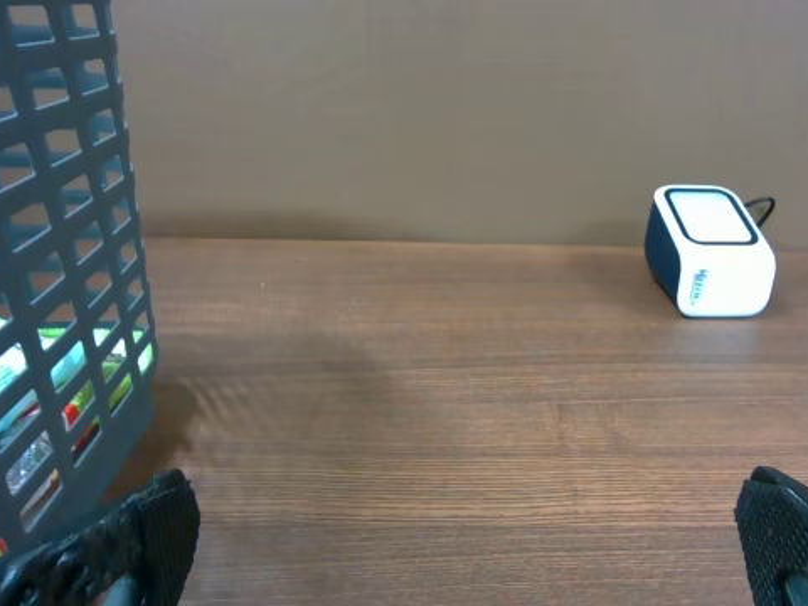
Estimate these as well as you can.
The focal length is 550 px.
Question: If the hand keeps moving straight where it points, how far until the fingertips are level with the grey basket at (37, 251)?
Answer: 0.139 m

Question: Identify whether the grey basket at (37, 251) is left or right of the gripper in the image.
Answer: Left

